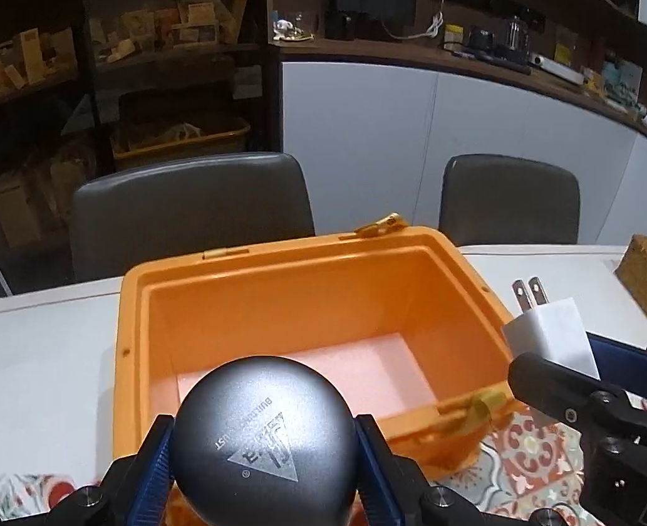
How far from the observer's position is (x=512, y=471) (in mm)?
320

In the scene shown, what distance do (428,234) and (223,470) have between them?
0.323 meters

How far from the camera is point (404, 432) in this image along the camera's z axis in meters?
0.198

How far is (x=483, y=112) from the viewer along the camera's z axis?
0.963 m

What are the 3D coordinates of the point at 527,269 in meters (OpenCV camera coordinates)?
(0.354, -0.002, 0.604)

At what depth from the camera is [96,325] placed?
0.425 m

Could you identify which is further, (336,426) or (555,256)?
(555,256)

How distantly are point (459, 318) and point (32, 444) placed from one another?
0.445 metres

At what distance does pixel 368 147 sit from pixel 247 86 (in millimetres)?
590

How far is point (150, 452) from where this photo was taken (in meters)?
0.081

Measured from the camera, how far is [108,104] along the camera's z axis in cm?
109.0

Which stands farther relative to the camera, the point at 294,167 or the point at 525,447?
the point at 294,167

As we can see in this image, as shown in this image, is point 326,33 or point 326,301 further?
point 326,33

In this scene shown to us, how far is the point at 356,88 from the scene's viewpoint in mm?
830

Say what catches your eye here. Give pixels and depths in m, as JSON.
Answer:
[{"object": "charger", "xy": [553, 336], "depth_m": 0.134}, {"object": "open orange box", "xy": [143, 339], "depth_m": 0.251}]

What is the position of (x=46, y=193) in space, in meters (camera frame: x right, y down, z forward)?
(-0.773, -0.235, 0.888)

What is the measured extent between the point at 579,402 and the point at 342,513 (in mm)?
89

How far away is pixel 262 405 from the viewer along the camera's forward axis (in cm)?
9.5
